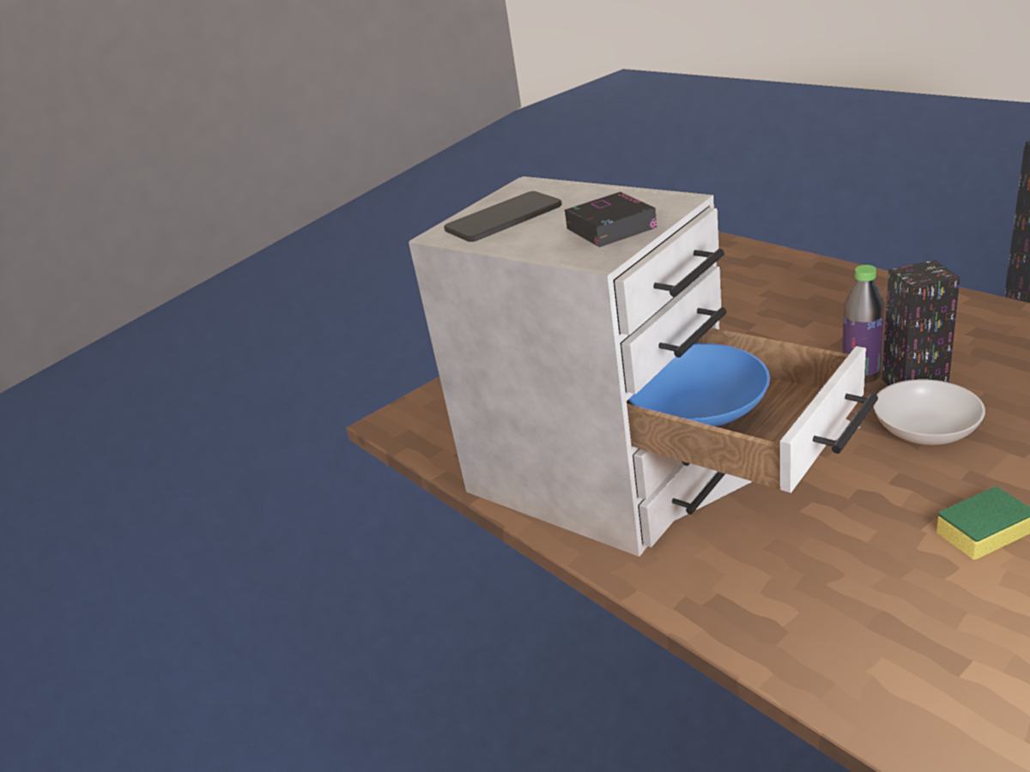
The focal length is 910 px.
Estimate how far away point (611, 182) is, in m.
4.99
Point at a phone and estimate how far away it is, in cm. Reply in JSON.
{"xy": [502, 216], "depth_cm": 119.0}
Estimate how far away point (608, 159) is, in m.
5.33
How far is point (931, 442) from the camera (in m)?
1.28
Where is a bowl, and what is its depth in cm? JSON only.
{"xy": [706, 385], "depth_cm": 121.7}
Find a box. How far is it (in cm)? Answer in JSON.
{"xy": [919, 322], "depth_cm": 135.2}
